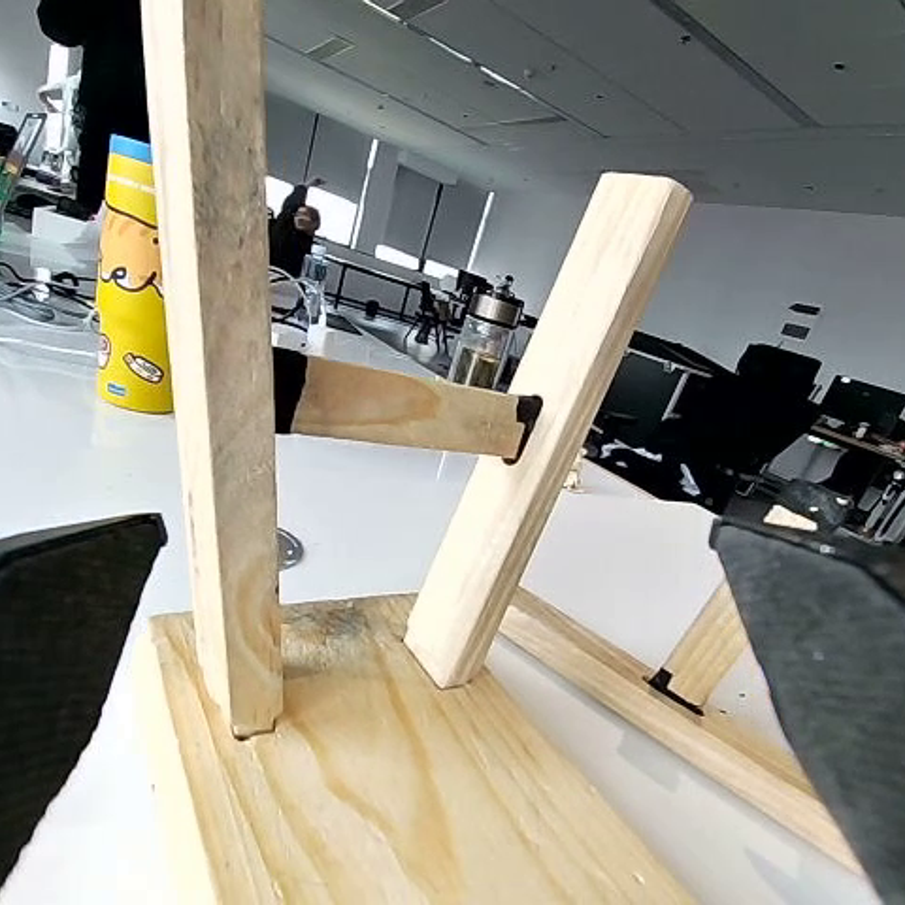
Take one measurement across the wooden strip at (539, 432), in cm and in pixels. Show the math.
Real span: about 21.1 cm
Edge pixels: (432, 677), (651, 178)
Span in pixels = sqrt((651 - 432)^2 + (677 - 178)^2) = 545 px
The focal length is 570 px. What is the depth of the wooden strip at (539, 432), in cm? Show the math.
Distance from the camera = focal length * real span / span in pixels = 570 * 21.1 / 545 = 22.1 cm
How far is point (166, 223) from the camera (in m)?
0.14
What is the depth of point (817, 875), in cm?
23.5
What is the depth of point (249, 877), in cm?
14.6
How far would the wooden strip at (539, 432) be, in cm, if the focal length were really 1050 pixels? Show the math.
Distance from the camera = focal length * real span / span in pixels = 1050 * 21.1 / 545 = 40.7 cm
